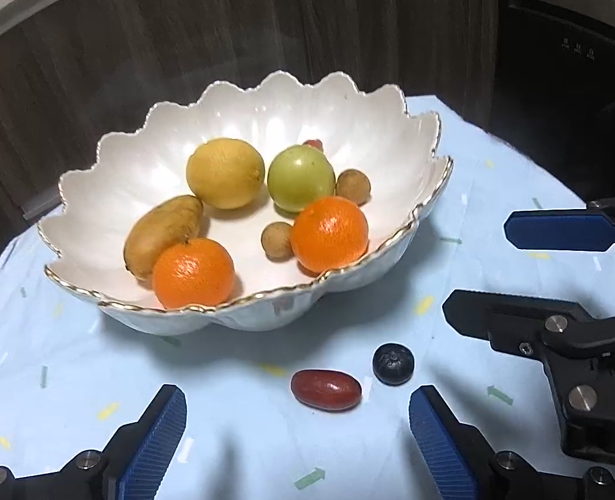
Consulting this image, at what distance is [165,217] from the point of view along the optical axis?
215mm

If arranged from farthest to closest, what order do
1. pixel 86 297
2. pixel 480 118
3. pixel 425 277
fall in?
1. pixel 480 118
2. pixel 425 277
3. pixel 86 297

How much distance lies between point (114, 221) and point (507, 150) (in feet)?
1.181

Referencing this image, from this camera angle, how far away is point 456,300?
0.381 feet

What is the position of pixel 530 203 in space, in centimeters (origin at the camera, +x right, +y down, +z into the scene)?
(18.1, -4.4, 24.5)

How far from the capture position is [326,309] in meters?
0.200

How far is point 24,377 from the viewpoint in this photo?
0.579 feet

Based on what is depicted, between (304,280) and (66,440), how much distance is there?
0.577ft

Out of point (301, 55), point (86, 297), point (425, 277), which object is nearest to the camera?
point (86, 297)

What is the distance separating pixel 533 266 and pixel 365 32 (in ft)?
1.731

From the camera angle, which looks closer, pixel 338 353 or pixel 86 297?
pixel 86 297

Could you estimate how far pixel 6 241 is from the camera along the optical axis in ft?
1.722

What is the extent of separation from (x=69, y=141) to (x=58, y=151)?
28mm

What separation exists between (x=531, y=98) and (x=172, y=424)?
2.476 ft

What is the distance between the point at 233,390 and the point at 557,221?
0.175 meters

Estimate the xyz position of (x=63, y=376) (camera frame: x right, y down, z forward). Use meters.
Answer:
(-0.159, 0.077, 0.178)

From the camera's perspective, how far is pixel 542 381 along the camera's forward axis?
5.82 inches

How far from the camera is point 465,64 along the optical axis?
63.2 centimetres

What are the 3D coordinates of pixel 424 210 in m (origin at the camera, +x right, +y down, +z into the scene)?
(0.060, -0.021, 0.174)

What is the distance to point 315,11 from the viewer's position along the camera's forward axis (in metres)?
0.494

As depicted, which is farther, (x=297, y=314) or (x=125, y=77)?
(x=125, y=77)

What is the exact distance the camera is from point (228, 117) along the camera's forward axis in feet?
1.082

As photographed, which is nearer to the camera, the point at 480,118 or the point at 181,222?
the point at 181,222
